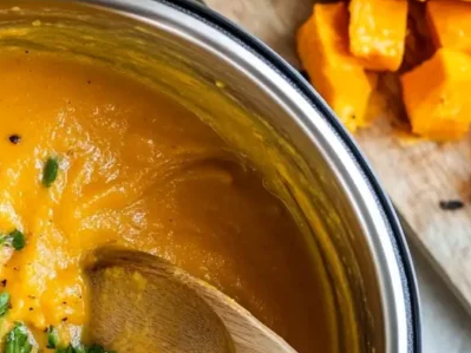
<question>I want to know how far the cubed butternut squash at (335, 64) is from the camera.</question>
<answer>Approximately 22 inches</answer>
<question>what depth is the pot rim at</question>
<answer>Approximately 19 inches</answer>
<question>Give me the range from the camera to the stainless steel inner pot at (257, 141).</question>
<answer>Approximately 20 inches</answer>
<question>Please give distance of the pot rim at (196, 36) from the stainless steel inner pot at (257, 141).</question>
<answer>Approximately 2 inches</answer>
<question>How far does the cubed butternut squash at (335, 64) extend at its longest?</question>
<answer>Approximately 2 inches</answer>
